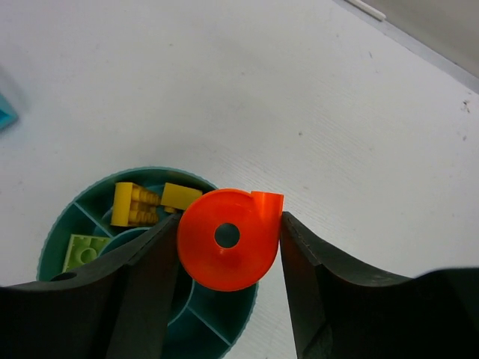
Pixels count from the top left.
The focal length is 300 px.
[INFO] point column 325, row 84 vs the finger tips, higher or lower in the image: higher
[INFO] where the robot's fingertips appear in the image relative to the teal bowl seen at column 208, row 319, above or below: above
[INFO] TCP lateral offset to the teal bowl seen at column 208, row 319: left 1.8 centimetres
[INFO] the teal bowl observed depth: 20.5 centimetres
